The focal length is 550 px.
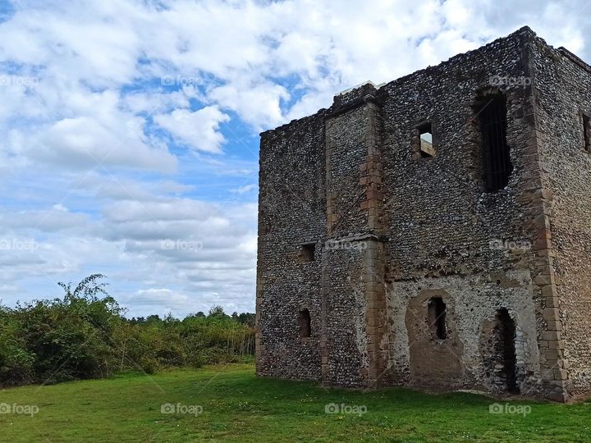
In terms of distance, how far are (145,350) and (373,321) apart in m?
16.9

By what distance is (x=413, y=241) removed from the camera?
1617 cm

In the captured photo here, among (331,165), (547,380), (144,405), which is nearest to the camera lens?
(547,380)

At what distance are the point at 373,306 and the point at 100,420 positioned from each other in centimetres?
782

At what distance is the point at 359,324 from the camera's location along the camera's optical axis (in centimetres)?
1649

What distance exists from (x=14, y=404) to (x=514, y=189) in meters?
16.0

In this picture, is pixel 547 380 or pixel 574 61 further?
pixel 574 61

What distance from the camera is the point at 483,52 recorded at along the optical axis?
1536 cm

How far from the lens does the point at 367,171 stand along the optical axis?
17437mm

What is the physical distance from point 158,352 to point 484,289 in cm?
2105

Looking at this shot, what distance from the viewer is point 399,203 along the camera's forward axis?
662 inches

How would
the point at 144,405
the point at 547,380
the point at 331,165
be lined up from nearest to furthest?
1. the point at 547,380
2. the point at 144,405
3. the point at 331,165

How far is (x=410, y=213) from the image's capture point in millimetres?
16407

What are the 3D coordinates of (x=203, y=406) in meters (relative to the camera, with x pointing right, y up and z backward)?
(-2.47, -5.03, -15.16)

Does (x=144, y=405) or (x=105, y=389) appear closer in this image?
(x=144, y=405)

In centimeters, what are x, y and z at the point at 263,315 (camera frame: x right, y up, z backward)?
(-118, -356, -2098)

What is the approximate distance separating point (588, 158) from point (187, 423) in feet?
43.3

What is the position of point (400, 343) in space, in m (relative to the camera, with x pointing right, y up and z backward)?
(3.08, -3.58, -16.01)

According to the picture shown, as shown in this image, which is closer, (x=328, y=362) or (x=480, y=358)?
(x=480, y=358)

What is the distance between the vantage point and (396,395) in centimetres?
1474

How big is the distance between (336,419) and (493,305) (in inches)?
199

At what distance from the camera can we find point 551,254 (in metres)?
13.2

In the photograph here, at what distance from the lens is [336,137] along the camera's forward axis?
1885 cm
